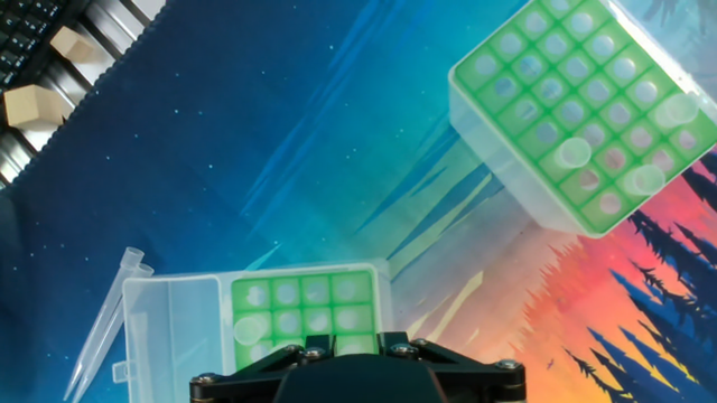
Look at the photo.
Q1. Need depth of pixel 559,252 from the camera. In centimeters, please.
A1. around 40.3 centimeters

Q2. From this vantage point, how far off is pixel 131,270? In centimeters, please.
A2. around 44.7 centimeters

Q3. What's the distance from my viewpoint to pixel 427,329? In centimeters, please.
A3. around 41.5 centimeters

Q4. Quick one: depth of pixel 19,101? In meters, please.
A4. around 0.437 meters

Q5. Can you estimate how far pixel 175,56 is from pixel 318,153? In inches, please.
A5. around 6.2 inches

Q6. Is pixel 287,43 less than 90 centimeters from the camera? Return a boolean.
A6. true

